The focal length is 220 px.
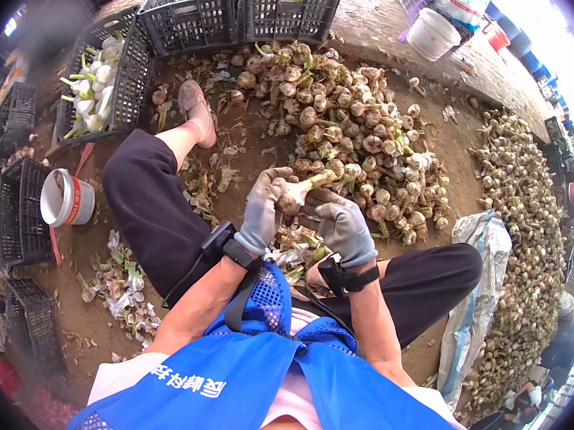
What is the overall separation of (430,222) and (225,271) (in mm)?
760

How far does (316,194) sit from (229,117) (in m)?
0.448

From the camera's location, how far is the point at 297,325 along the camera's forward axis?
305 millimetres

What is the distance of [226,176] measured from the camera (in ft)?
2.185

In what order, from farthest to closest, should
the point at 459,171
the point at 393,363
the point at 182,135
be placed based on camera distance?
1. the point at 459,171
2. the point at 182,135
3. the point at 393,363

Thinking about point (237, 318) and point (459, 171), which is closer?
point (237, 318)

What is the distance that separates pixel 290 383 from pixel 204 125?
637 mm

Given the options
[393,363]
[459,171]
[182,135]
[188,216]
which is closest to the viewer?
[393,363]

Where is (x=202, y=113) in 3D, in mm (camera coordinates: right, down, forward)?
(-249, -296, 569)

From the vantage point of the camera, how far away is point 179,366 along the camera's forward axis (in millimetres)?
169

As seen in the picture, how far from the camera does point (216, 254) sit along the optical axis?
358mm

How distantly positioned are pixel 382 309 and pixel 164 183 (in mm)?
410

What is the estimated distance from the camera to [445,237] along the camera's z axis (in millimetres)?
727

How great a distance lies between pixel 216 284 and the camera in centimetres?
31.7

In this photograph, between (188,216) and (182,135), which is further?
(182,135)

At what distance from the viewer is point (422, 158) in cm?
61.1

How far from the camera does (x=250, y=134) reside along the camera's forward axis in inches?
26.56

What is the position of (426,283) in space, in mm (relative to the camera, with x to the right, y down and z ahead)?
(266, 133, 350)

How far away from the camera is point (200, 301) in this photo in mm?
304

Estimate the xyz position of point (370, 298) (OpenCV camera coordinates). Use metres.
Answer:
(0.130, 0.132, 0.315)

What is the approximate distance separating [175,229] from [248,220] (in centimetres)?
11.9

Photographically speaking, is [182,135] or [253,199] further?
[182,135]

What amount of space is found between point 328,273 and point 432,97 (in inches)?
37.76
